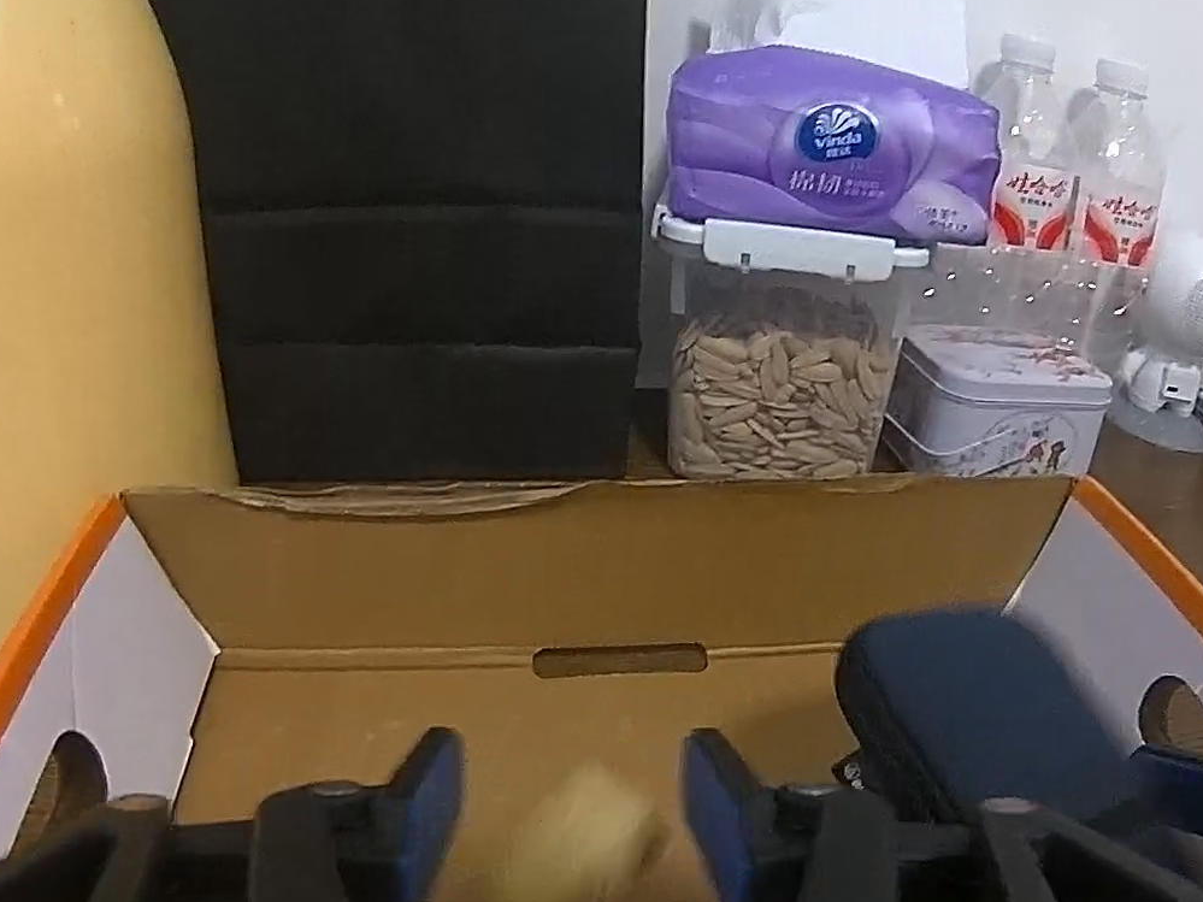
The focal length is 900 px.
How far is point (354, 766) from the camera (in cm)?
25.7
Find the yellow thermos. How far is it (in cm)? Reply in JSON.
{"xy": [28, 229], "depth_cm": 22.1}
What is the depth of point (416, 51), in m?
0.32
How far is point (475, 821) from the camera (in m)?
0.24
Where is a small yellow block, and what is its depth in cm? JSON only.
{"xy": [576, 861], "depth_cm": 23.3}
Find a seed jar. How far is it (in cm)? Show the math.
Position in the image: (780, 373)
Opposite edges: (673, 343), (894, 371)
Span in pixels = √((894 - 673)² + (371 - 343)²) = 223 px
Physical span ≈ 9.8 cm
Distance = focal length × physical span / span in pixels = 900 × 9.8 / 223 = 39.6 cm
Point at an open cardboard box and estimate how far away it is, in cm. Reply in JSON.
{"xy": [461, 578], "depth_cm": 28.0}
